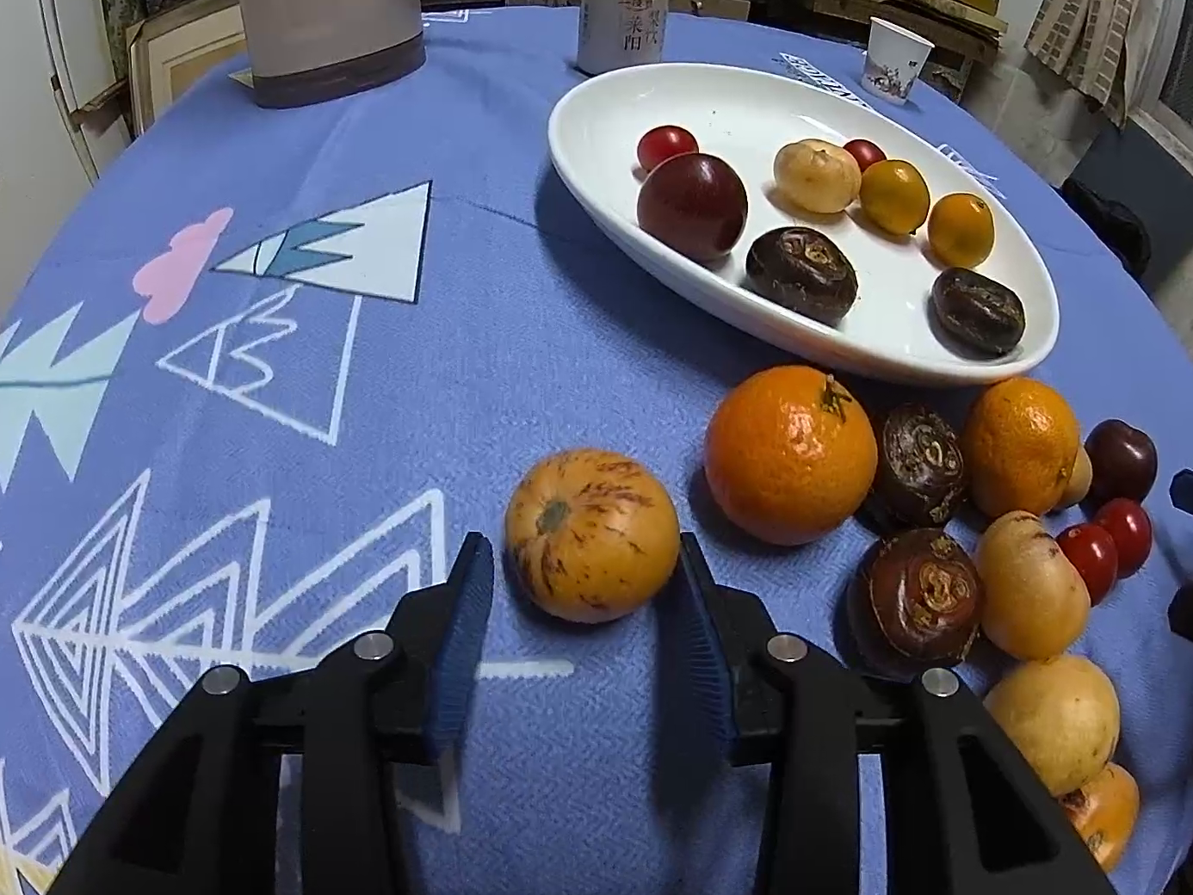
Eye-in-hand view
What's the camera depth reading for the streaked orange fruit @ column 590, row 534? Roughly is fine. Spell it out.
ten centimetres

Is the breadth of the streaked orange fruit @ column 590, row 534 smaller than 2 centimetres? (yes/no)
no

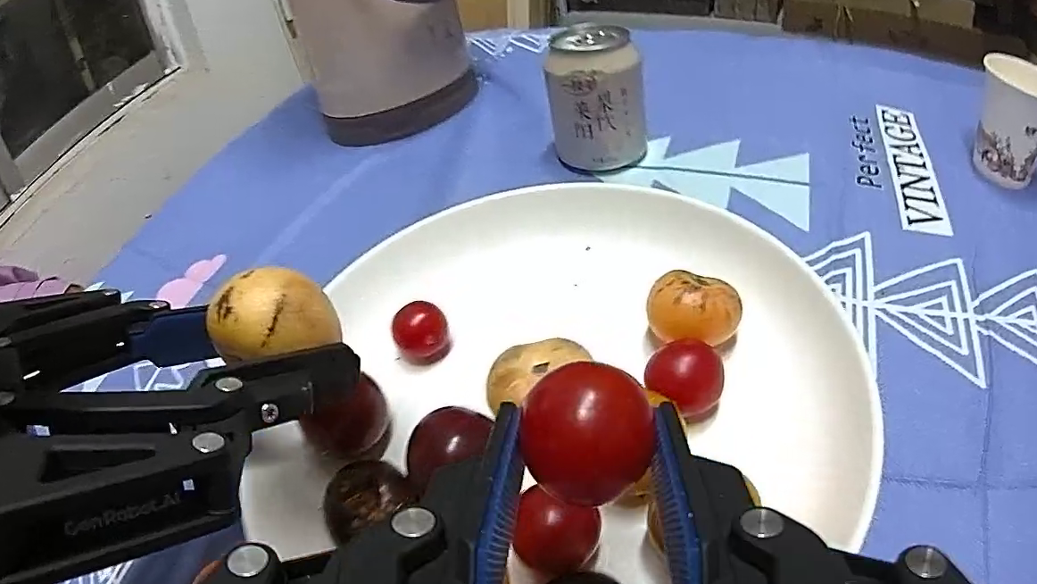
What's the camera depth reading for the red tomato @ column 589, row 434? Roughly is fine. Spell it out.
ten centimetres

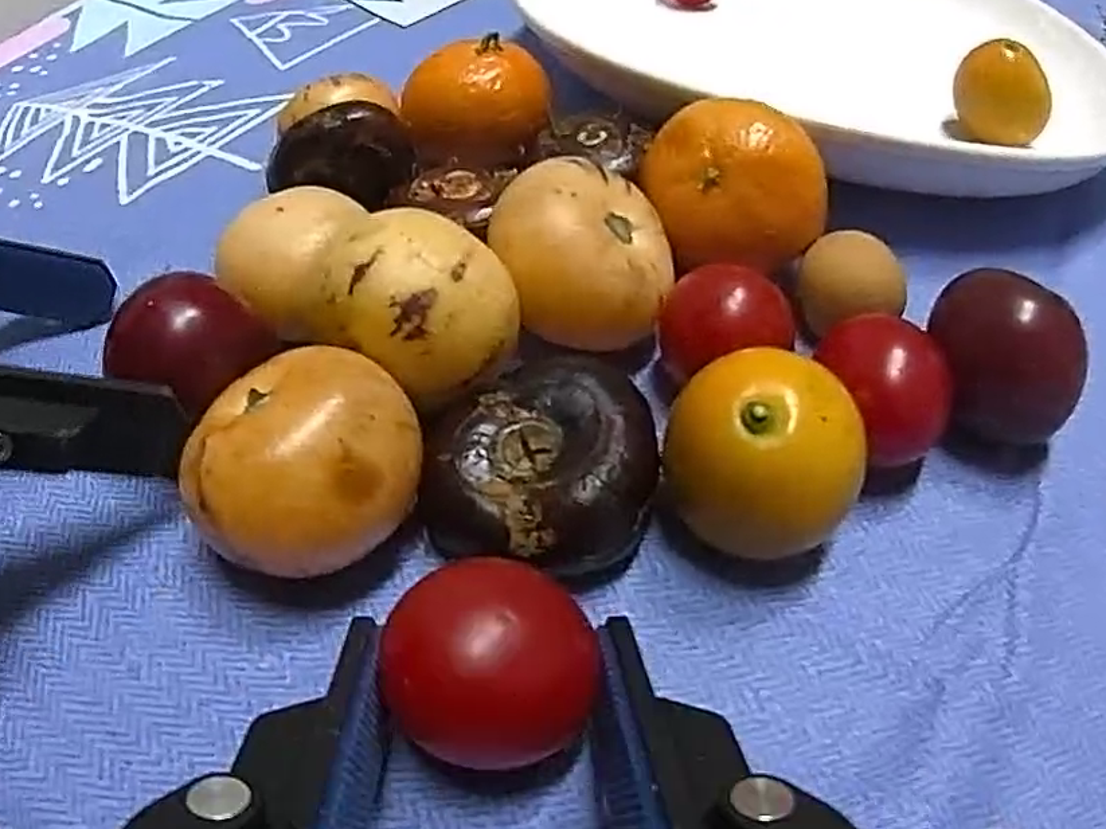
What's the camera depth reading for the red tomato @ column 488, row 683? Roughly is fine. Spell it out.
ten centimetres

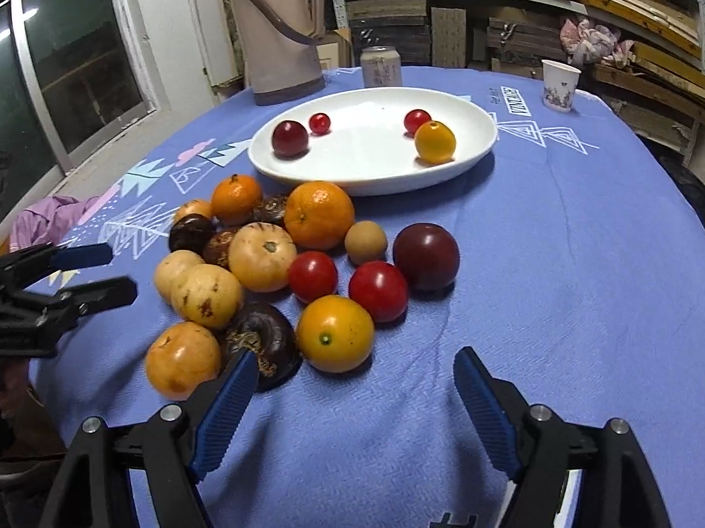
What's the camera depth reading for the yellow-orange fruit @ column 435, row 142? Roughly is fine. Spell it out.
twenty-four centimetres

